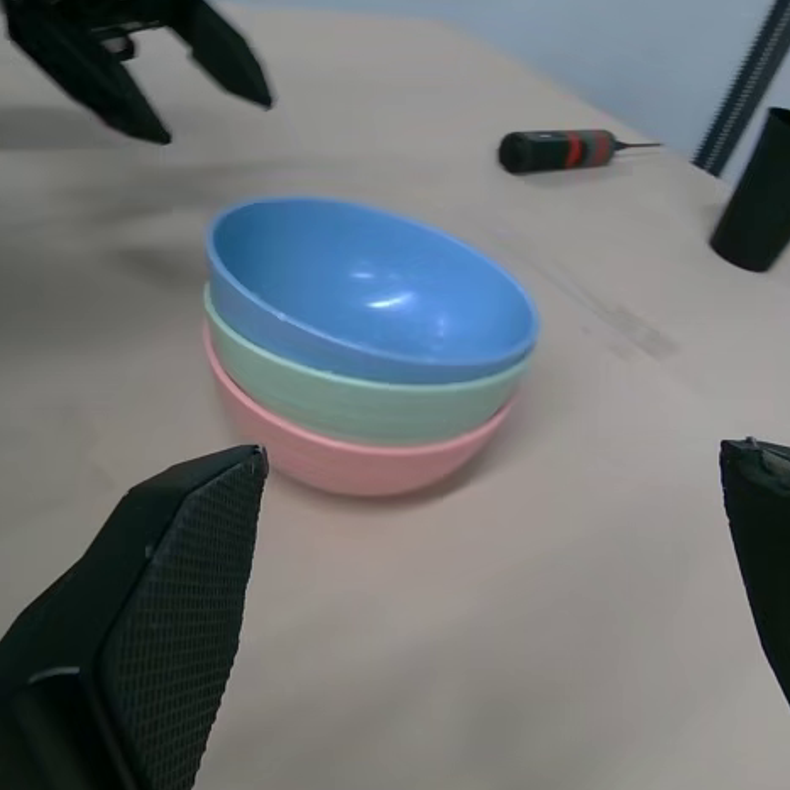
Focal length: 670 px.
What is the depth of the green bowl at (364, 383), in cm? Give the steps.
True size: about 11.2 cm
Opposite edges: (214, 350), (495, 413)
Size in pixels = sqrt((495 - 214)^2 + (413 - 350)^2) = 288 px
Distance = focal length * true size / size in pixels = 670 * 11.2 / 288 = 26.1 cm
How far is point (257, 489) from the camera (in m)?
0.10
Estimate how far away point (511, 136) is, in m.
0.58
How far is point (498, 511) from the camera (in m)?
0.30
